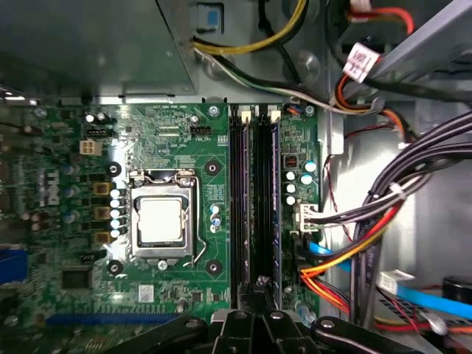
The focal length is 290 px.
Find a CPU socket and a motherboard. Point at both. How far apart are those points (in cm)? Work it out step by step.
CPU socket: at (164, 195), depth ≈ 21.7 cm
Motherboard: at (141, 210), depth ≈ 21.7 cm
Gap across the image ≈ 2.0 cm
Depth gap = 21.7 - 21.7 = 0.0 cm
Total distance = √(gap across the image² + depth gap²) = √(2.0² + 0.0²) = 2.0 cm
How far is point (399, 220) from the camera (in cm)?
24.1
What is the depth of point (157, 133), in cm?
22.3
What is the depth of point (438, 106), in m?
0.18
